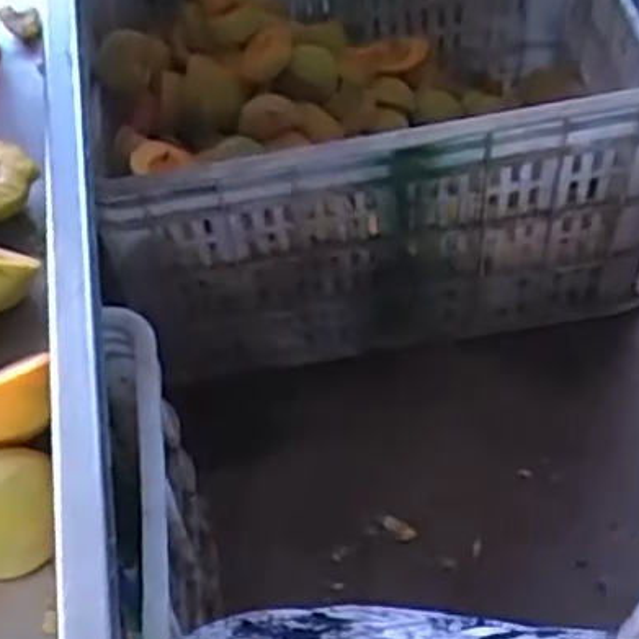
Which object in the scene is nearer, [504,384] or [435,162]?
[435,162]

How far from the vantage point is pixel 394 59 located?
42.22 inches

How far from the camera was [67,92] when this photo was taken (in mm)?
557

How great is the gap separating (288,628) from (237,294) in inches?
17.95

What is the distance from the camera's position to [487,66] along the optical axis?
117.5cm

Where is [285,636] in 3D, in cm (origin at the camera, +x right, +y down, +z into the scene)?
(-1.7, 15.6, 47.8)

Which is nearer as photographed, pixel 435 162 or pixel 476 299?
pixel 435 162

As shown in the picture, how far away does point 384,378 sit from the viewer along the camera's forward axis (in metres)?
1.01

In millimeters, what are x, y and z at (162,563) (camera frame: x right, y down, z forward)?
(-93, 144, 580)

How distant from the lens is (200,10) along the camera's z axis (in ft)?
3.06

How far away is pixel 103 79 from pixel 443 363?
422 millimetres

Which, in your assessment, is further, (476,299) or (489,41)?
(489,41)

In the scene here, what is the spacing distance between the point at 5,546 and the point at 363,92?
67.6cm

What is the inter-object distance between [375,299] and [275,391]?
0.14m

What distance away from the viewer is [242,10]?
92.5cm

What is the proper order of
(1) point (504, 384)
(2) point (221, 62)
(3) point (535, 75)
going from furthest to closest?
1. (3) point (535, 75)
2. (1) point (504, 384)
3. (2) point (221, 62)

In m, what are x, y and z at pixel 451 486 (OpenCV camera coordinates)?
(0.122, 0.154, 0.911)

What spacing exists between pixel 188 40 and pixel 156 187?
8.23 inches

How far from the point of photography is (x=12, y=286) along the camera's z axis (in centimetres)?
52.4

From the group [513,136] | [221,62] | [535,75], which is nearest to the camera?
[513,136]

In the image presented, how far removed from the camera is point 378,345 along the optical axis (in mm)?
993

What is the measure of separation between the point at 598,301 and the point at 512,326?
88mm

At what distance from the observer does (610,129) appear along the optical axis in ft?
2.76
